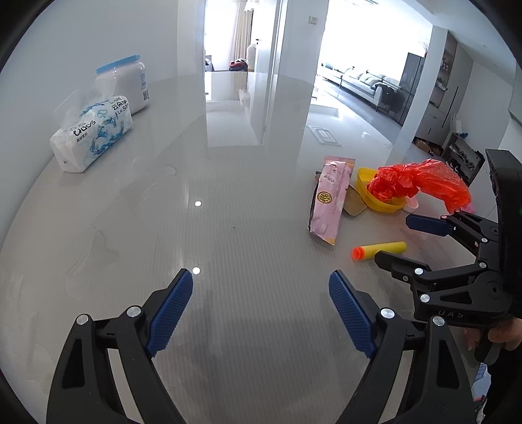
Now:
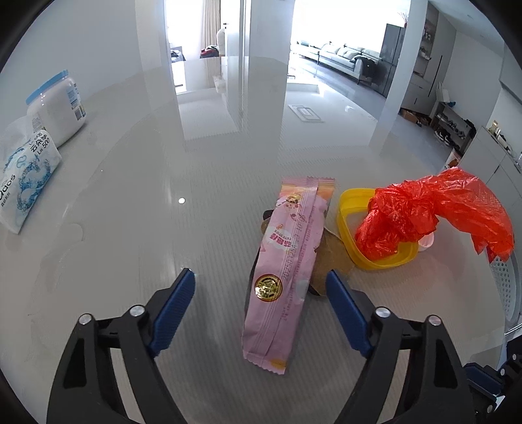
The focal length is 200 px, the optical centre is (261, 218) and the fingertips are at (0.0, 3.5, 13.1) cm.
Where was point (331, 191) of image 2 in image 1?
[353, 166]
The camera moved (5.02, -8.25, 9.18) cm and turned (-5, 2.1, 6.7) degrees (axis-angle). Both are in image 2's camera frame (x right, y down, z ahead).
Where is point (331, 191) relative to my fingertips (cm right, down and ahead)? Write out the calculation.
Match in image 1: (353, 166)
Lens distortion: too large to triangulate
Depth ~ 14.3 cm
Right of the camera ~ 5.3 cm
Down from the camera ~ -2.0 cm
From the fingertips = (right, down, depth) - fingertips = (5.3, -2.0, 14.3) - (0.0, 3.5, 13.1) = (5.3, -5.5, 1.2) cm
Between the fingers? no
